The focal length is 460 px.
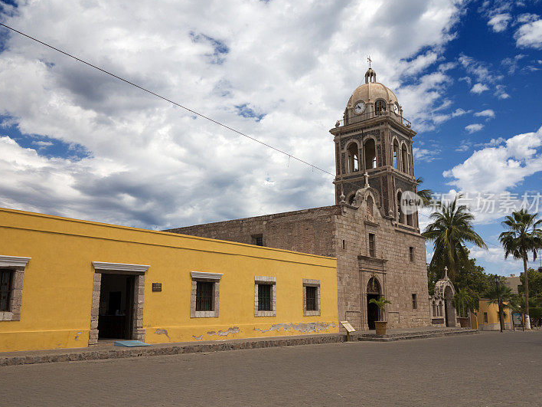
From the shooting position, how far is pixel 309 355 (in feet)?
44.6

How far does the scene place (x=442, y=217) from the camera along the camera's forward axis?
39.3 meters

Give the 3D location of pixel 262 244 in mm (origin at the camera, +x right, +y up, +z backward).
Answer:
(-512, -2397, -26610)

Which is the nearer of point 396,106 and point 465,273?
point 396,106

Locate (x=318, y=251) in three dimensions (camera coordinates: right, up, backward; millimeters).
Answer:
(2497, -2523, -24062)

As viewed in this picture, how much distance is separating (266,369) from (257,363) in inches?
50.3

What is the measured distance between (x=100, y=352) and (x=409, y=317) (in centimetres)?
2221

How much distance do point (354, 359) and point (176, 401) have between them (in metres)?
7.08

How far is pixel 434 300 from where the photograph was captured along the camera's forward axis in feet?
107

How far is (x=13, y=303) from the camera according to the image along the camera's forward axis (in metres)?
11.8

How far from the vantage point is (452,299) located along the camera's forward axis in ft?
112

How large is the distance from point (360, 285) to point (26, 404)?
20.5m

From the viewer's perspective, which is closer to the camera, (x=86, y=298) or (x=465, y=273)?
(x=86, y=298)

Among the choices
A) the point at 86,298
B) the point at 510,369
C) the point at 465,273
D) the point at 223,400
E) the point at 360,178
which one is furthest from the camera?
the point at 465,273

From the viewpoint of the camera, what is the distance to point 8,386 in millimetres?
7389

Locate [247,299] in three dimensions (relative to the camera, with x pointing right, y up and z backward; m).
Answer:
(-0.93, -3.81, -18.31)

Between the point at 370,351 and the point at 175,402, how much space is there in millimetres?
10181

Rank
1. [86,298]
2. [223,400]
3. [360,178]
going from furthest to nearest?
[360,178]
[86,298]
[223,400]

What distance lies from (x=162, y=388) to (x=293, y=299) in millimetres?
13605

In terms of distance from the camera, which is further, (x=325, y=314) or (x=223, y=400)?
(x=325, y=314)

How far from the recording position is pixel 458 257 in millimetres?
37934

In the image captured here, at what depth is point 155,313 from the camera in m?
14.9

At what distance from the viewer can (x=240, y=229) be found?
2767 cm
